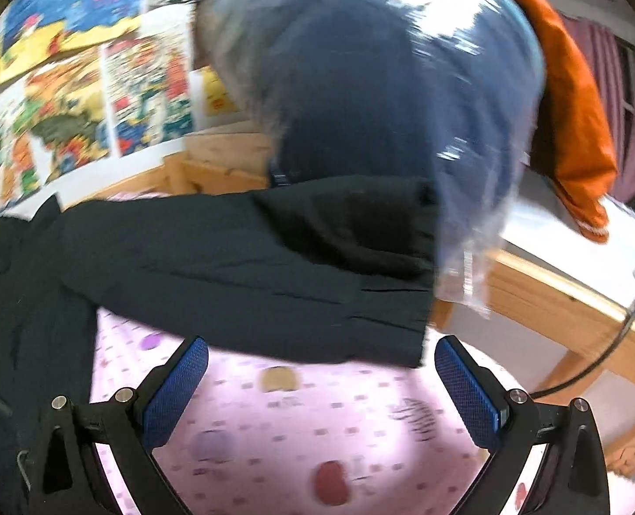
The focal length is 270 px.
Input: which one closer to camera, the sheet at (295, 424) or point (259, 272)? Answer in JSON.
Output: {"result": "sheet at (295, 424)"}
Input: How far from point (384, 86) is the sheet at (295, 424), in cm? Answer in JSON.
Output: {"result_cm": 16.4}
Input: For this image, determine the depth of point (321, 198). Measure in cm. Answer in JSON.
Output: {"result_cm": 14.0}
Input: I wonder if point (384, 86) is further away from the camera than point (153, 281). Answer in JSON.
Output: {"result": false}
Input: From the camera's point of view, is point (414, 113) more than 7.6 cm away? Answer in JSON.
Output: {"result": true}
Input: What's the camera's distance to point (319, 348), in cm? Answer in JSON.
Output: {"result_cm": 12.1}
